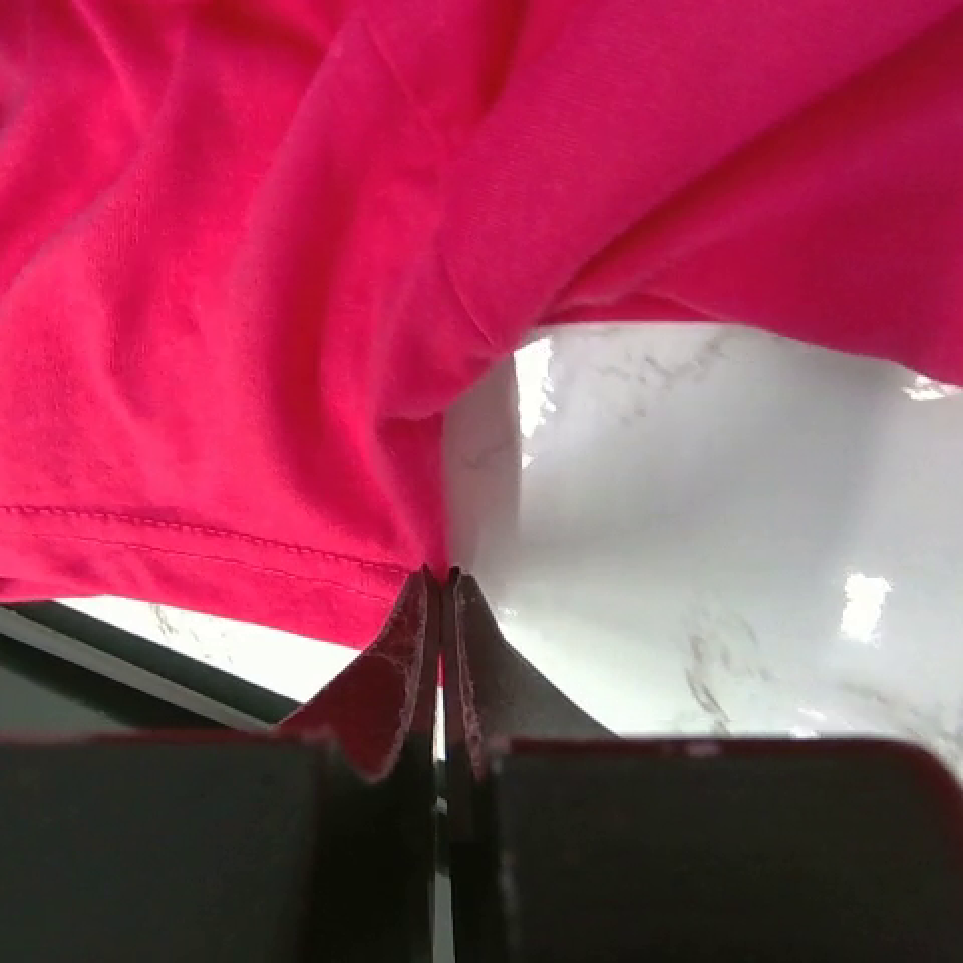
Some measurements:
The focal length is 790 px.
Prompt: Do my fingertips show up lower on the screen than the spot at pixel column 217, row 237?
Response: yes

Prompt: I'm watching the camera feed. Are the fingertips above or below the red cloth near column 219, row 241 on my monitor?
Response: below

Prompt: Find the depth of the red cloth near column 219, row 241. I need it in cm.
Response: 14.0

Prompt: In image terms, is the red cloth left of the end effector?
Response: yes

